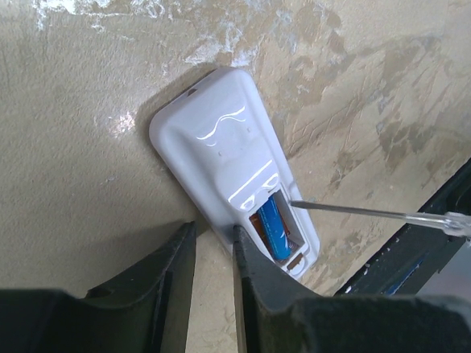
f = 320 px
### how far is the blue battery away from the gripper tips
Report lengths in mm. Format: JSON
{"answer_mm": 29}

